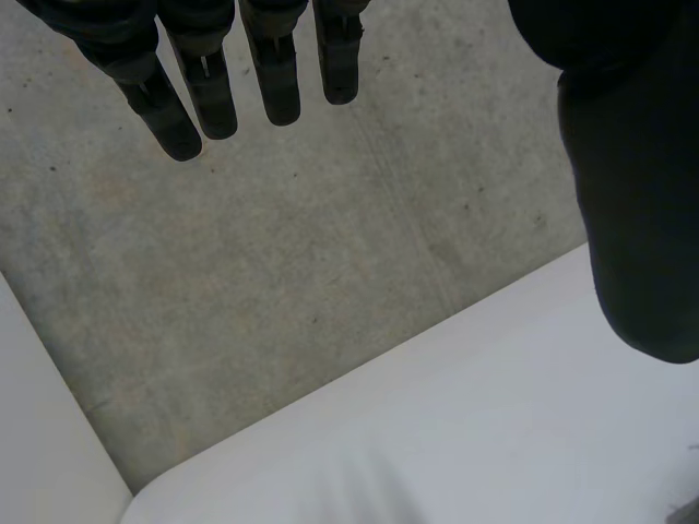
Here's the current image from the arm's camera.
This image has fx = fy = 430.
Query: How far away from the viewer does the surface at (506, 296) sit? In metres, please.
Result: The depth is 0.685 metres.
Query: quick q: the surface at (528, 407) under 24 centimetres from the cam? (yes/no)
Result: No.
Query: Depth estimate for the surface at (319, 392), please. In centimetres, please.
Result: Around 66.3 centimetres.
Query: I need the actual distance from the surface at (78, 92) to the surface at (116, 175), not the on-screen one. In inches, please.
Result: About 4.9 inches apart.
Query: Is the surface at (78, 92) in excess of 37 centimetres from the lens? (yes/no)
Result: Yes.
